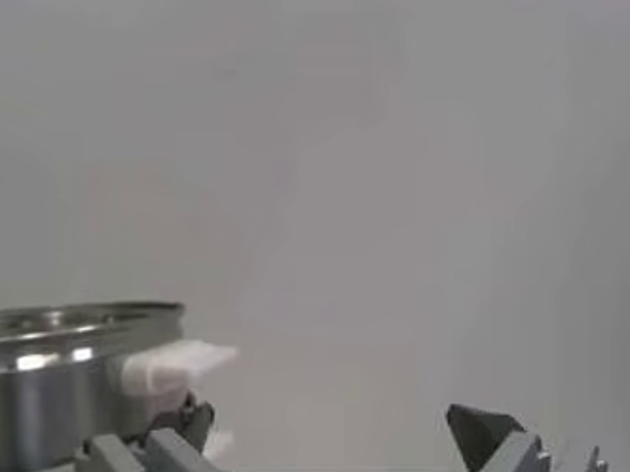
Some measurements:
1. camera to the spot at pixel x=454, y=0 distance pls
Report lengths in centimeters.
Depth: 68.5 centimeters.
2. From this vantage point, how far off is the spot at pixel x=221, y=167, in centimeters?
Its depth is about 70.0 centimeters.
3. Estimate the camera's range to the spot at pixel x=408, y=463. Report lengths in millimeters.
691 millimeters.
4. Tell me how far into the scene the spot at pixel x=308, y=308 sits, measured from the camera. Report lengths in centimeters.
Somewhere near 69.8 centimeters.
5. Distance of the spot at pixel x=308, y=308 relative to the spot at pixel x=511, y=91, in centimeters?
Around 32.0 centimeters, point to point.
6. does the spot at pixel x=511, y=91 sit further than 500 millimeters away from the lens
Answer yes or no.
yes
